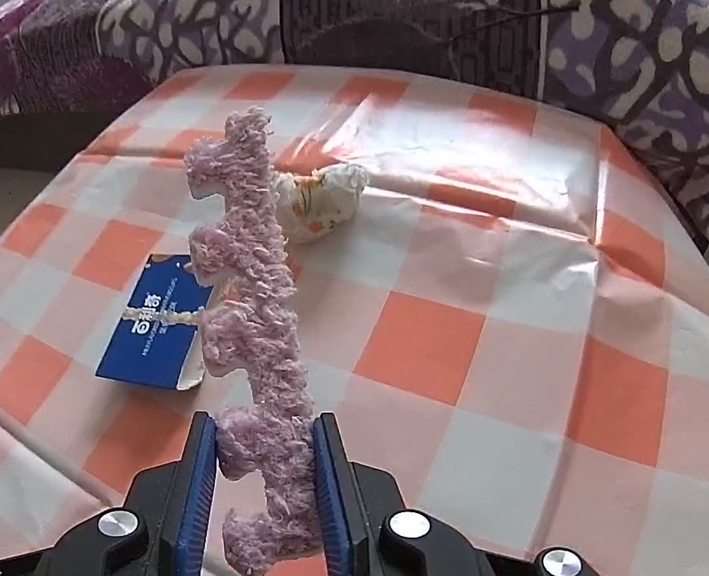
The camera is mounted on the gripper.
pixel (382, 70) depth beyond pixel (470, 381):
20 cm
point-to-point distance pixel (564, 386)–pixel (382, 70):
33 cm
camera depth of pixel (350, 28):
45 cm
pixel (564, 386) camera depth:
23 cm
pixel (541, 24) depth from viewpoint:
38 cm
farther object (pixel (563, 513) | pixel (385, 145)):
pixel (385, 145)
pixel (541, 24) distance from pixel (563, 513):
39 cm
